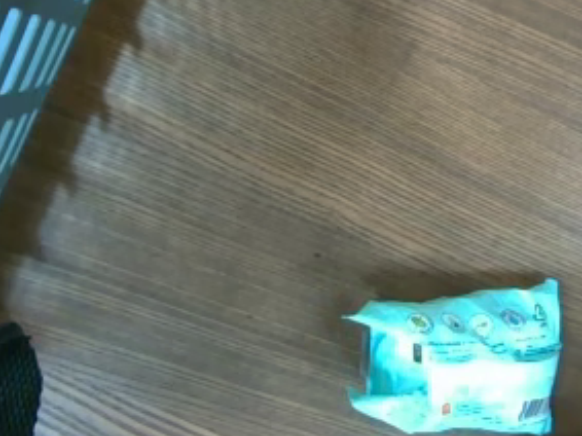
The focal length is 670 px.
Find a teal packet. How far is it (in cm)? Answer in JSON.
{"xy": [459, 358], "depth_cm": 31.6}
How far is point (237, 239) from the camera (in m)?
0.334
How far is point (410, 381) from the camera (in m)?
0.318
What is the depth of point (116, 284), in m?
0.325
